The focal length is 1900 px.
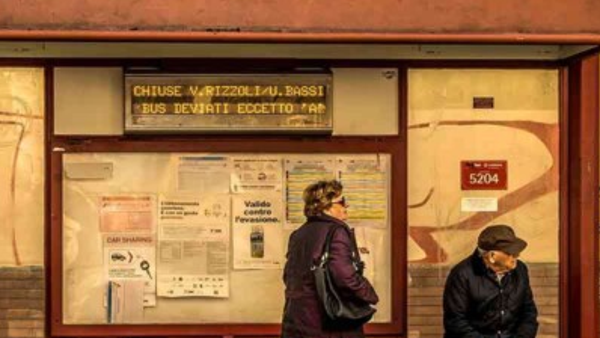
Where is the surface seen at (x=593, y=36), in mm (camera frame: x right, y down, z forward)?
(1621, -731, 10612)

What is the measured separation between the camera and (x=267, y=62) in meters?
11.4

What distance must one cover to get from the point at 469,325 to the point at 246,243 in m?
1.45

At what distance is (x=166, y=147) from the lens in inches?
447

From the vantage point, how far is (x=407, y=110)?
37.8 ft

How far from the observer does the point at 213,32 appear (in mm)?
10377

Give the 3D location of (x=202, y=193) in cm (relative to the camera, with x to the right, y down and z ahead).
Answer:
(-59, 15, 1144)

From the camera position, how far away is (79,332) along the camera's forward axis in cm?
1124

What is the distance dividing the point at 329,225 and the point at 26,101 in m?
2.32

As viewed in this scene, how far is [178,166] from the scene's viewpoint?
11393 millimetres

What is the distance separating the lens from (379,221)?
11.5 m

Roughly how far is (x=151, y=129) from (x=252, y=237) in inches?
35.5

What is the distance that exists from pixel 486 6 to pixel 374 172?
135 centimetres

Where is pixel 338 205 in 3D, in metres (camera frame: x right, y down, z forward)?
(0.21, 0.20, 10.46)

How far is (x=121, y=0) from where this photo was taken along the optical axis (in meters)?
10.5

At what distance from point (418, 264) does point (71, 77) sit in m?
2.39

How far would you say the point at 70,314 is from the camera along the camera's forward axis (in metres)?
11.3

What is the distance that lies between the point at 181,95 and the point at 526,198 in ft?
7.22
